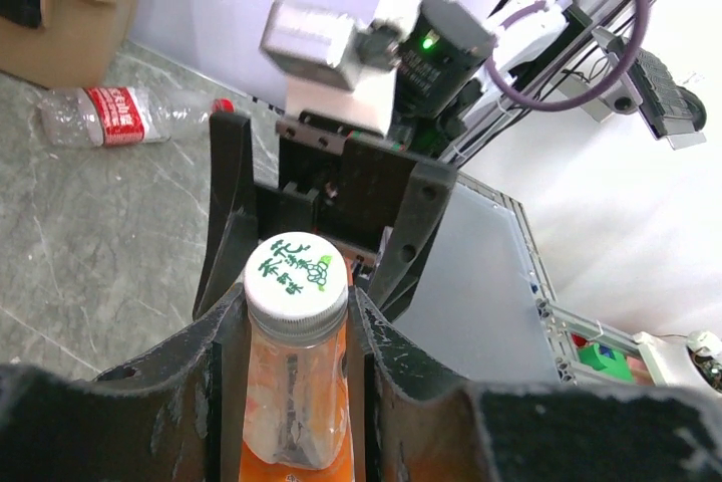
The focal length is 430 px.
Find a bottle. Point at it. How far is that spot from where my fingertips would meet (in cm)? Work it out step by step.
Where the fingertips would meet: pixel (302, 294), depth ≈ 14.9 cm
Bottle: pixel (100, 115), depth ≈ 46.6 cm
Forward = object depth - fingertip depth = 46.6 - 14.9 = 31.7 cm
Right of the fingertips ≈ -23.1 cm
Down from the fingertips ≈ -15.6 cm
Straight-line distance = √(forward² + right² + down²) = √(31.7² + (-23.1)² + (-15.6)²) = 42.2 cm
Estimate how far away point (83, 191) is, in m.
0.46
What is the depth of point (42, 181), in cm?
44.1
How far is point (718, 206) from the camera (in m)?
1.29
